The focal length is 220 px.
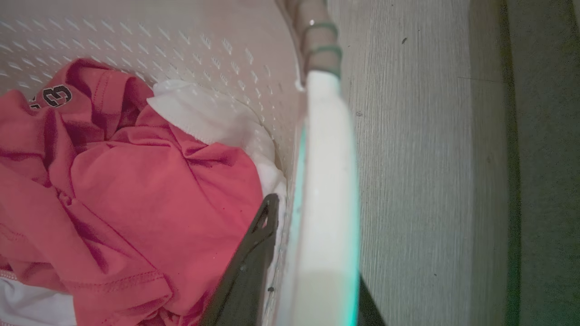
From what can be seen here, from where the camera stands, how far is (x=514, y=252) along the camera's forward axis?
0.642ft

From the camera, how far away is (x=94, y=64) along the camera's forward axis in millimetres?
154

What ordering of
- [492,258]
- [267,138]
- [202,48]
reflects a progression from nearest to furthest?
[202,48], [267,138], [492,258]

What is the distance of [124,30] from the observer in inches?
5.02

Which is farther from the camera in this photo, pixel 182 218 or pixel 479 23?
pixel 479 23

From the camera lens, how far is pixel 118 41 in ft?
0.446

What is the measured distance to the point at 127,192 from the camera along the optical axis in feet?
0.473

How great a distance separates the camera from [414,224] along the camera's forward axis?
0.662 feet

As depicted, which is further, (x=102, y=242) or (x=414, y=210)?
(x=414, y=210)

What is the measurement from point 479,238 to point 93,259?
0.299 m

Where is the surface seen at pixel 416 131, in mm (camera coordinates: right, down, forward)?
(124, -29, 214)

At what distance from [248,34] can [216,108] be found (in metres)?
0.065

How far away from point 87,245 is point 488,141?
13.15 inches

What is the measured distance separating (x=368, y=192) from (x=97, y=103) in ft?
0.764

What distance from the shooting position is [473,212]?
20.0 centimetres

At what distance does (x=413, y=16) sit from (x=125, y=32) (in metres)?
0.266

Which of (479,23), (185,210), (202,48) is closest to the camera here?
(202,48)

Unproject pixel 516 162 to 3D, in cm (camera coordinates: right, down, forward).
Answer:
(22.2, 0.1, 20.7)

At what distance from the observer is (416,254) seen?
0.651 feet

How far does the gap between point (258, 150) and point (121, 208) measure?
0.098 metres

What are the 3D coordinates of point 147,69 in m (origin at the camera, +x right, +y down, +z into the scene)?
(-0.101, -0.065, 0.155)

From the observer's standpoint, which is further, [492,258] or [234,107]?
[492,258]

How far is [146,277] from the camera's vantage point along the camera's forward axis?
135mm
